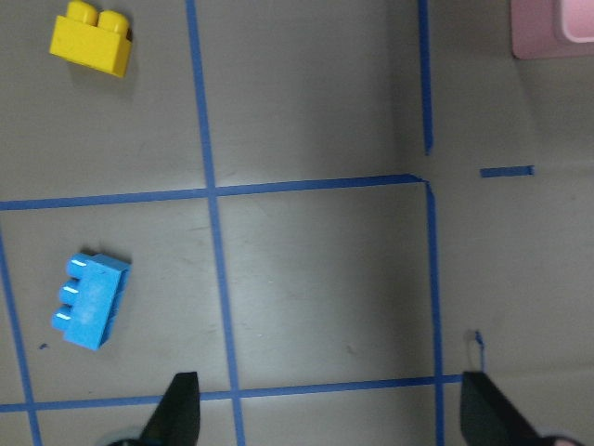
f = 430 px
If the image is revealed gradually from the bottom up, which of the light-blue block @ (x=91, y=295) or the yellow block @ (x=94, y=44) appears first?
the light-blue block

Would you be wrong to say the yellow block @ (x=94, y=44) is in neither the centre nor the right of the picture?
no

Drag the yellow block @ (x=94, y=44) horizontally toward the nearest side edge of the frame. Which of its sides is at the back, right or left?
right

